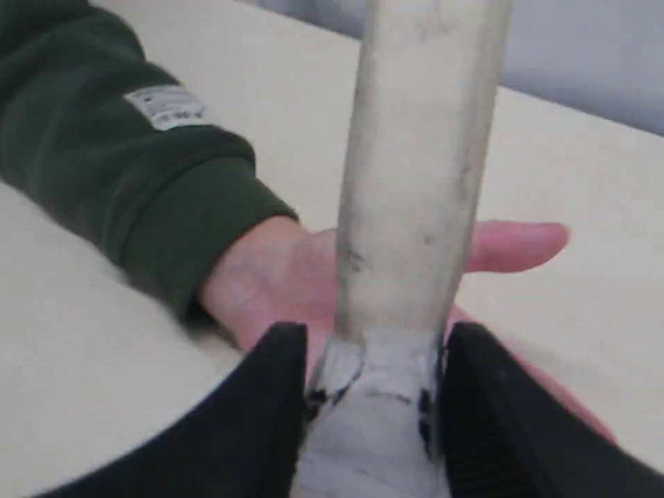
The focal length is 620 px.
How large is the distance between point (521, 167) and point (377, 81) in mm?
305

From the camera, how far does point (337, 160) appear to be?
39.7 cm

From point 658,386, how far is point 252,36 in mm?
371

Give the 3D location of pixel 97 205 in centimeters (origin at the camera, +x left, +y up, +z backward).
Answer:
(12.3, 2.3, -33.4)

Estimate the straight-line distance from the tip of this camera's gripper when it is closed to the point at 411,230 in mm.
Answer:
32

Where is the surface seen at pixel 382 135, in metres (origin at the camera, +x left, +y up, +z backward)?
(-0.008, 0.019, -0.102)

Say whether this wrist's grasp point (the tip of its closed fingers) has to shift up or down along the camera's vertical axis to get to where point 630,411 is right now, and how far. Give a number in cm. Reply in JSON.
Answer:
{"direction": "down", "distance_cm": 5.3}

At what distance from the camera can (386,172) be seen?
0.336 feet

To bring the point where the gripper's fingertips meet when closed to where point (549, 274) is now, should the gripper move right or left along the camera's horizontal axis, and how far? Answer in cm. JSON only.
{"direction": "right", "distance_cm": 11.0}

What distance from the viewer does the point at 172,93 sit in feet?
1.185

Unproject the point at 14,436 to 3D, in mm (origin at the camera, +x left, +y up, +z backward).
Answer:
(149, -88, -305)

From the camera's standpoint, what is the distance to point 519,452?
0.069m

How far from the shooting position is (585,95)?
421mm

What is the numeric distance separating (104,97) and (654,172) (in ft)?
1.075

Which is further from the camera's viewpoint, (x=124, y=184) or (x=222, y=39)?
(x=222, y=39)

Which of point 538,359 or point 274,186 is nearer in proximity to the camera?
point 538,359

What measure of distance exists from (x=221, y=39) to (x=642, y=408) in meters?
0.385

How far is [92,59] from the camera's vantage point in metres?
0.364

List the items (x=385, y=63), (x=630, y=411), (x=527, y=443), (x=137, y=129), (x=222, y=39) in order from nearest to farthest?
1. (x=527, y=443)
2. (x=385, y=63)
3. (x=630, y=411)
4. (x=137, y=129)
5. (x=222, y=39)

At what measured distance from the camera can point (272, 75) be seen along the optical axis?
0.452 meters

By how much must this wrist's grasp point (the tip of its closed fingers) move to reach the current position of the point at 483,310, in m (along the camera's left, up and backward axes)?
(-0.071, -0.009, -0.203)

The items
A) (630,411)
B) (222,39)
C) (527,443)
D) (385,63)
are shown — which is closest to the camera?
(527,443)

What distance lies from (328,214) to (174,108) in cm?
10.5

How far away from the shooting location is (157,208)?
31.3 cm

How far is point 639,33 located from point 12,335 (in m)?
0.394

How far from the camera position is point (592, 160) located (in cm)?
38.3
